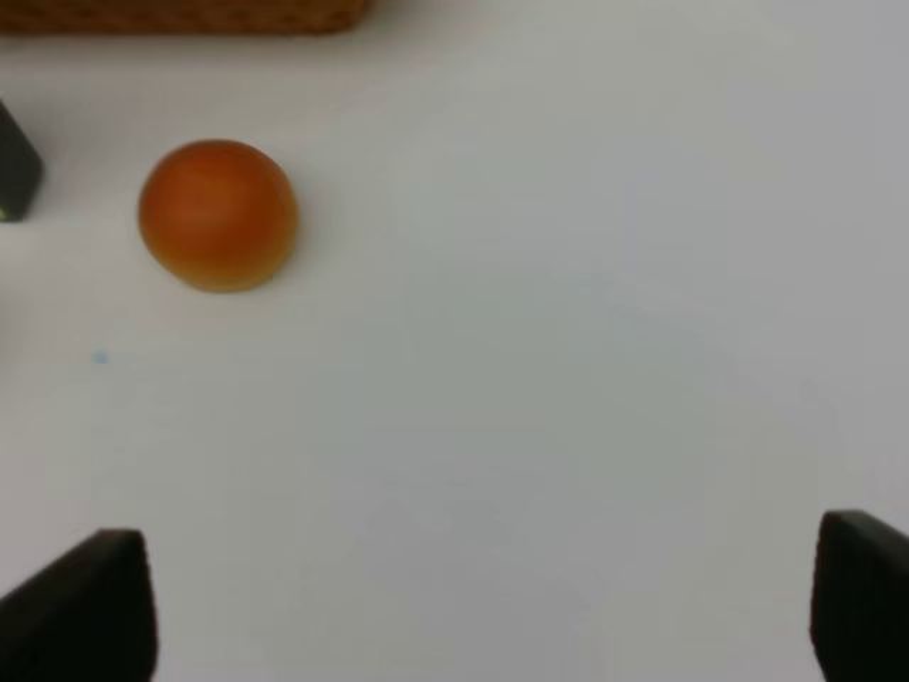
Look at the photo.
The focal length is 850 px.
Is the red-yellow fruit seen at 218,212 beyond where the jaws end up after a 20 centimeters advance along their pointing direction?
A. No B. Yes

B

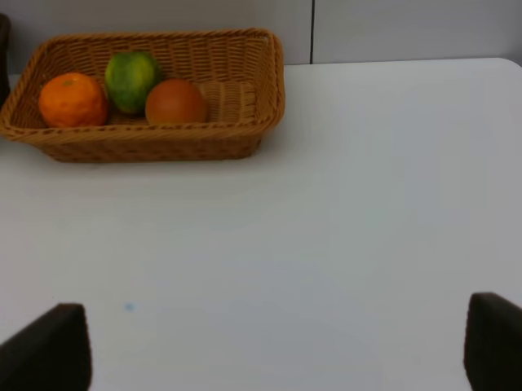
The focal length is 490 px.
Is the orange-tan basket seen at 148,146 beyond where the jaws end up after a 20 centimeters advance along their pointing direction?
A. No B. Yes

B

